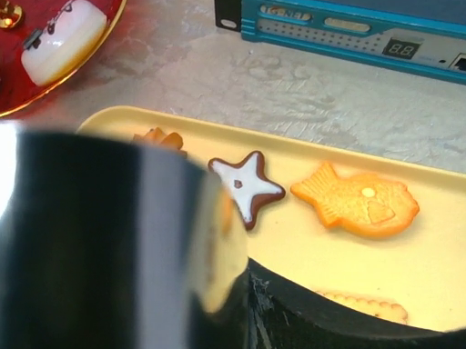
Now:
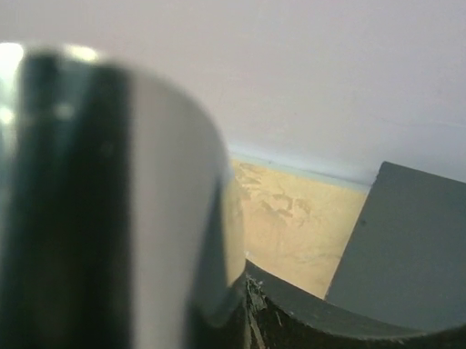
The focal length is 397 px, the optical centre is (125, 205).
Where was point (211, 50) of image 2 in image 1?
out of view
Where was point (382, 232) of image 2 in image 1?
out of view
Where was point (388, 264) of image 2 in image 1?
out of view
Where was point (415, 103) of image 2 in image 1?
out of view
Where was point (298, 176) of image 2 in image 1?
out of view
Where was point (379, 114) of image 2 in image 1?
out of view
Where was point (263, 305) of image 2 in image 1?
on the gripper
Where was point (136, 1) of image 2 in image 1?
out of view
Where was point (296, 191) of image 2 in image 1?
out of view
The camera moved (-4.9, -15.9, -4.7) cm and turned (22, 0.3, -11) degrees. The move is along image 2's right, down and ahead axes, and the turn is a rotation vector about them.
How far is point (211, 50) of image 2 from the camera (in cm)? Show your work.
In image 1: out of view, so can't triangulate
Depth by eye ≈ 49.4 cm
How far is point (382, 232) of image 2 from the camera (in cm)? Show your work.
In image 1: out of view, so can't triangulate
Depth by eye ≈ 39.3 cm
